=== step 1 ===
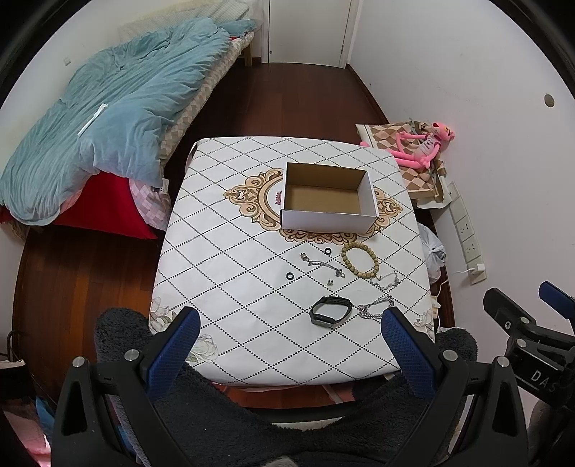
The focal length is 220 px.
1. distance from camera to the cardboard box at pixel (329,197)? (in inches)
18.9 inches.
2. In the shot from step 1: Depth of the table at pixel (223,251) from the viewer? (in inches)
16.3 inches.
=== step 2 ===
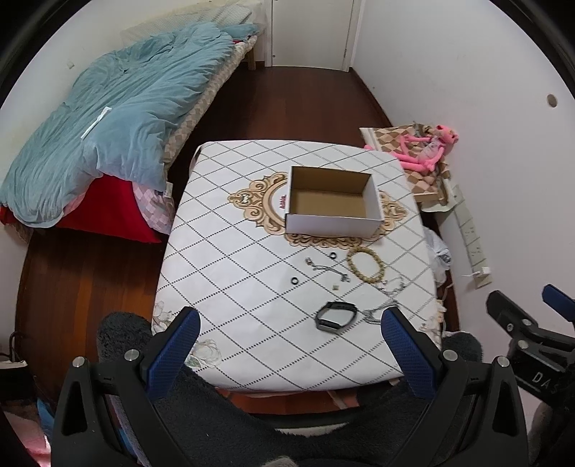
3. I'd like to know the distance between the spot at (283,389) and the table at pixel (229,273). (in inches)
9.1 inches.
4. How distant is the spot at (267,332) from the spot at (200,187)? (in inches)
14.1 inches.
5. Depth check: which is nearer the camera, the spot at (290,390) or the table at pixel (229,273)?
The spot at (290,390).
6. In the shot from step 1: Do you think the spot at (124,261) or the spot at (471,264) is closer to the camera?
The spot at (471,264).
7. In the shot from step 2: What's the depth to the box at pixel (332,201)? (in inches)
18.7 inches.
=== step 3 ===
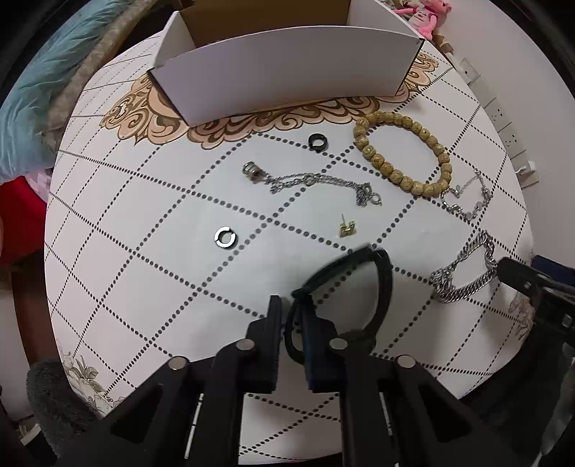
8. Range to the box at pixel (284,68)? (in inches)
4.9 inches.
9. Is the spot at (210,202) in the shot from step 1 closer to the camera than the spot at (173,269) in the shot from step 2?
No.
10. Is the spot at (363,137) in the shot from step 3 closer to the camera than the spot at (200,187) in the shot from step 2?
Yes.
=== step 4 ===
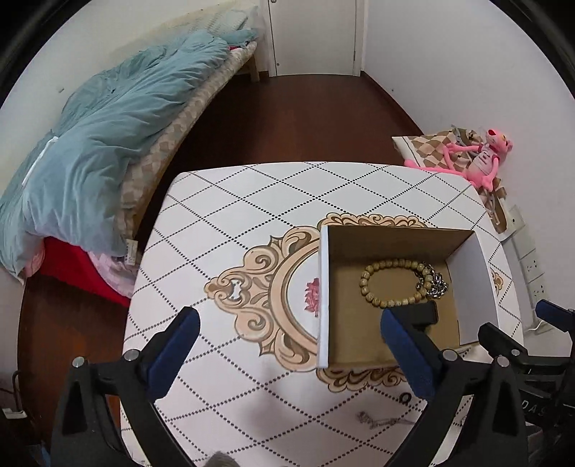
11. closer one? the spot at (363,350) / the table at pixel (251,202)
The spot at (363,350).
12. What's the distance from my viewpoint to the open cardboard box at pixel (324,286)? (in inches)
6.5 inches.
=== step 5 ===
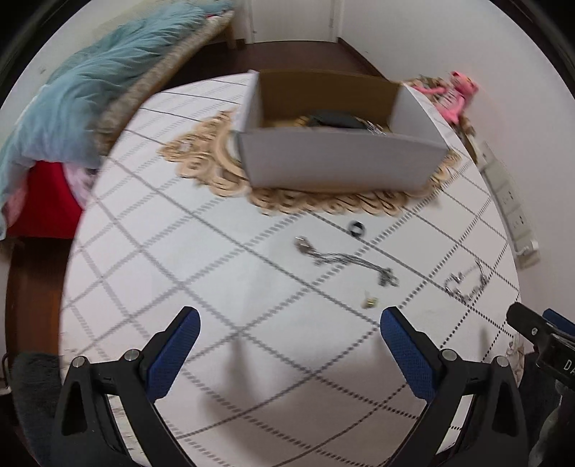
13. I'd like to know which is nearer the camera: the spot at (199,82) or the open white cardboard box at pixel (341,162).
The open white cardboard box at pixel (341,162).
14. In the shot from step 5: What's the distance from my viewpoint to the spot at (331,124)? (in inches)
6.6 inches.
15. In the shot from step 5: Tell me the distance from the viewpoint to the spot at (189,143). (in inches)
9.3 inches.
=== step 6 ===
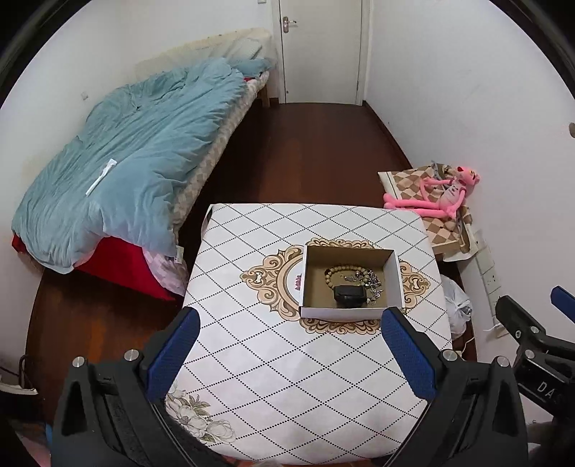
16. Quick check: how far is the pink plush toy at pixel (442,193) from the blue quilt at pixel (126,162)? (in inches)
48.8 inches.
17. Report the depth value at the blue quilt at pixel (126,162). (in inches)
18.1 inches.
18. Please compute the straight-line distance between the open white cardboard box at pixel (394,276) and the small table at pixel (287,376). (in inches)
10.6 inches.
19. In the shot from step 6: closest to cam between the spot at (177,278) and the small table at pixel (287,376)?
The small table at pixel (287,376).
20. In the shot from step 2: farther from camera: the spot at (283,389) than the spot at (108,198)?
No.
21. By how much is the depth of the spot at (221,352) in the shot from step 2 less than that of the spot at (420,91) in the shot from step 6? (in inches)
23.3 inches.
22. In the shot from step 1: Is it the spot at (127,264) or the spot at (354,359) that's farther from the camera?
The spot at (127,264).
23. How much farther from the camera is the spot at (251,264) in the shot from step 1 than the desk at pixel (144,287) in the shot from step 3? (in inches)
11.1 inches.
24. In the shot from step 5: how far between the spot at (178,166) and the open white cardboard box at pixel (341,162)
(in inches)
7.1 inches.
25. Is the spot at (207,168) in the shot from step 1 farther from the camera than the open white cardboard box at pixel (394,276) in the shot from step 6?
Yes.
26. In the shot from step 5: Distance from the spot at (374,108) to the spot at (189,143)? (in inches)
9.3 inches.
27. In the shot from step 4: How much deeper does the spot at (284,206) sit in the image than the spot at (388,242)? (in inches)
3.5 inches.
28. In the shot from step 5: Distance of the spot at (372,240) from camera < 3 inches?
No.
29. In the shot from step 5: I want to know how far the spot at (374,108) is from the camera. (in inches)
8.9 inches.
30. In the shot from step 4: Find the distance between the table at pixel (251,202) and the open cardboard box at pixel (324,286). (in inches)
7.4 inches.
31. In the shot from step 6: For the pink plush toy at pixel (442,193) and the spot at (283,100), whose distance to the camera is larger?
The spot at (283,100).
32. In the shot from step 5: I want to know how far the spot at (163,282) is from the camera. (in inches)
6.6 inches.
